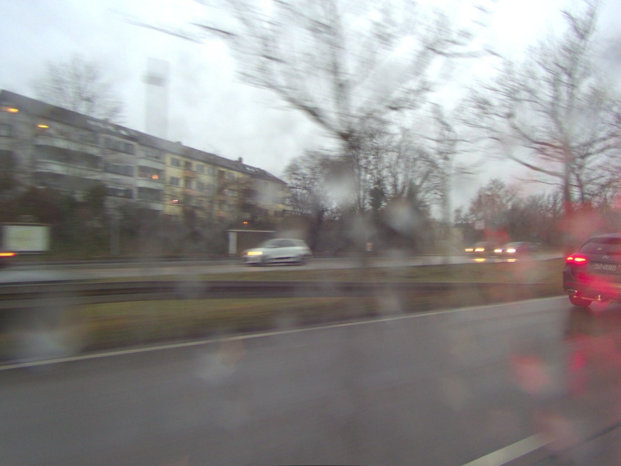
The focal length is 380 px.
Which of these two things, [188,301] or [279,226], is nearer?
[188,301]

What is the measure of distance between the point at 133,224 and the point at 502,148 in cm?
2930

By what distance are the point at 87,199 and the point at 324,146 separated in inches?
1173

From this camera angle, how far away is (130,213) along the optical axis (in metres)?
34.4

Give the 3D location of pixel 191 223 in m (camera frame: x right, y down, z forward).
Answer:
(-11.04, -0.89, 35.92)

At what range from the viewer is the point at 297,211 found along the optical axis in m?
41.0

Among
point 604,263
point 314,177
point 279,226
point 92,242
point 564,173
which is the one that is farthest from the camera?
point 279,226

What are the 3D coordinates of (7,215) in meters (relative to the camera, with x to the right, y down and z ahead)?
(-22.96, -1.28, 29.71)

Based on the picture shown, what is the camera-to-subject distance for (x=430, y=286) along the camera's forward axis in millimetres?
9115

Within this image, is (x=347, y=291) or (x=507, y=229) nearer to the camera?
(x=347, y=291)

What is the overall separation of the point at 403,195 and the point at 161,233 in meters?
26.5

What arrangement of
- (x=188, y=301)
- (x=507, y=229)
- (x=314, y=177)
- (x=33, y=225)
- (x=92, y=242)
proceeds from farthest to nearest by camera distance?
(x=507, y=229) > (x=314, y=177) > (x=92, y=242) > (x=33, y=225) > (x=188, y=301)

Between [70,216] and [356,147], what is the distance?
2742 cm

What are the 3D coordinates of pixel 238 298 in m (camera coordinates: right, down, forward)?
(-1.51, 1.33, 8.13)

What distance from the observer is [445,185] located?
1709cm

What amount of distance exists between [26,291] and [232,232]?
1154 inches

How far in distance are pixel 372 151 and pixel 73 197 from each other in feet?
90.9

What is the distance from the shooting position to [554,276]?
7.37 metres

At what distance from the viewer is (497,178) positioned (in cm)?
5513

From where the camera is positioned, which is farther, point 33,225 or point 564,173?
point 33,225

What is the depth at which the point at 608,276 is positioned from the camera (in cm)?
657

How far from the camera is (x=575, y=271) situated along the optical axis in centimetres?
703

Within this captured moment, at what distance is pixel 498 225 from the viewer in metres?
55.1
